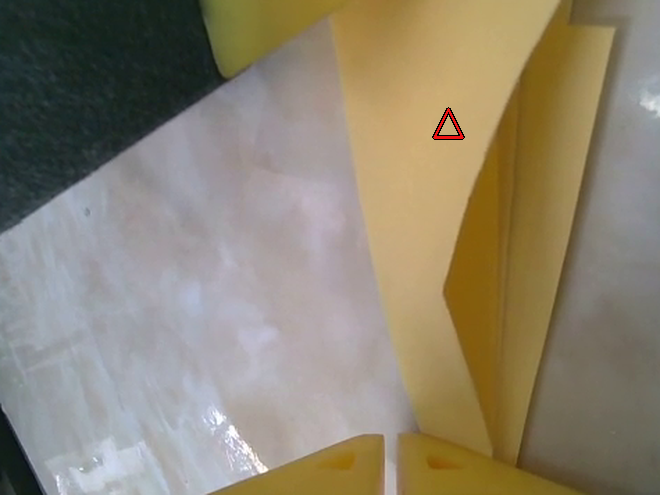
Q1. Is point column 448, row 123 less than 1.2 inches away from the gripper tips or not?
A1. Nope

